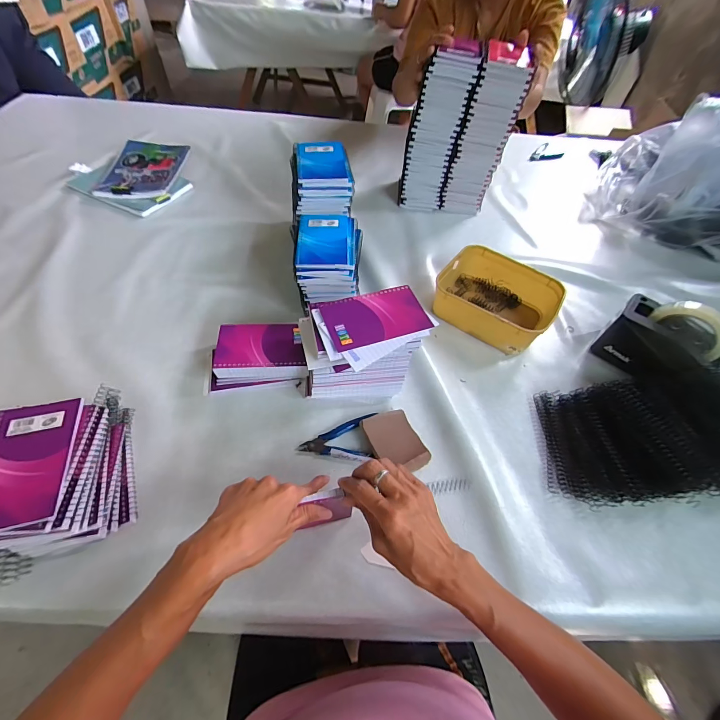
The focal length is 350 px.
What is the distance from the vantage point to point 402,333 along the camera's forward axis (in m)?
0.431

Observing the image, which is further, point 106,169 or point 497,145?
point 106,169

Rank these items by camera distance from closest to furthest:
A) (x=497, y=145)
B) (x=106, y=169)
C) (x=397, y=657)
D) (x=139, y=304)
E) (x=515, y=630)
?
(x=515, y=630) < (x=397, y=657) < (x=139, y=304) < (x=497, y=145) < (x=106, y=169)

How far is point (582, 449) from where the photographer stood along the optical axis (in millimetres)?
482

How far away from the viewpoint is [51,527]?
12.83 inches

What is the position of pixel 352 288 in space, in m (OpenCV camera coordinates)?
(-0.013, -0.119, 0.584)

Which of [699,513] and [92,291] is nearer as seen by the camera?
[699,513]

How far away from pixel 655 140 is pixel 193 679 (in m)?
1.849

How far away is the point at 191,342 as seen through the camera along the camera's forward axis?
0.571 m

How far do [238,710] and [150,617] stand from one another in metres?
0.372

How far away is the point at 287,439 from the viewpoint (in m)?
0.479

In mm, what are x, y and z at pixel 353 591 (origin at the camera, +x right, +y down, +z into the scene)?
(-7, 254, 384)

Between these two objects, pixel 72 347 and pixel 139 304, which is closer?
pixel 72 347

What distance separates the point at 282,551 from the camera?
1.312 ft

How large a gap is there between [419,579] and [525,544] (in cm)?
18.2

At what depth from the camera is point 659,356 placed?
0.527 m

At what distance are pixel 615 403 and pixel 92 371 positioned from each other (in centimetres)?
75.4

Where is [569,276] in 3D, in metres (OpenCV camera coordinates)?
(0.481, -0.191, 0.805)

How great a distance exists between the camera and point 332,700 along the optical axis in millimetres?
420

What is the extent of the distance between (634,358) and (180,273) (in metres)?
0.805

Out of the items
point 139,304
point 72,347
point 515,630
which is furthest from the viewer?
point 139,304

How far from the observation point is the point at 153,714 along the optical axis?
899 millimetres

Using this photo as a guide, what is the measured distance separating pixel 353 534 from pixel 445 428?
0.619ft
